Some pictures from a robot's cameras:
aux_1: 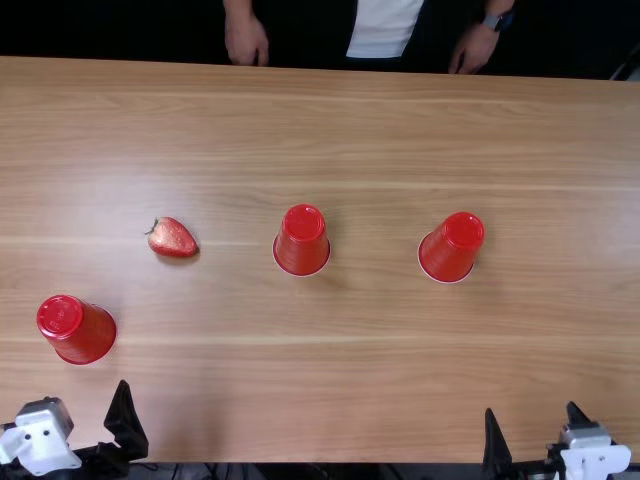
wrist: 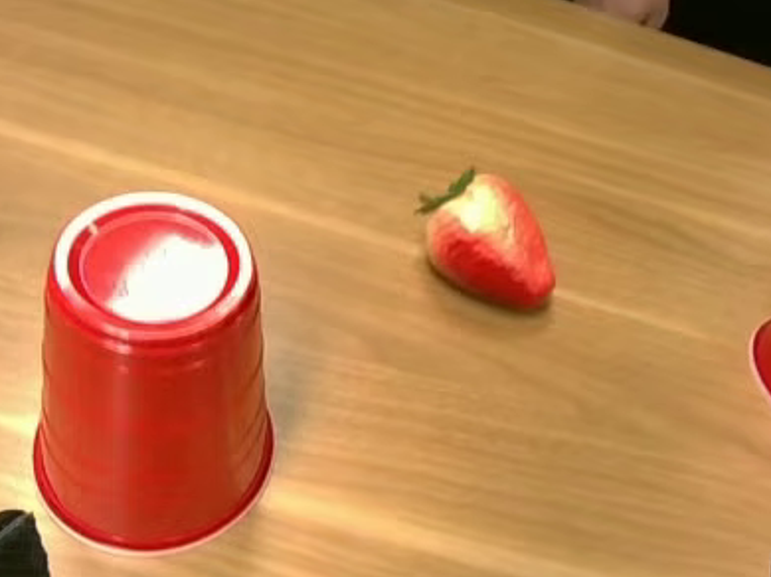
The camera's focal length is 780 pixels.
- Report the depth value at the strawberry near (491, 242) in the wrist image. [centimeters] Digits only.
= 38.8
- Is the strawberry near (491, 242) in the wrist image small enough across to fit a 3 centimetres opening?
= No.
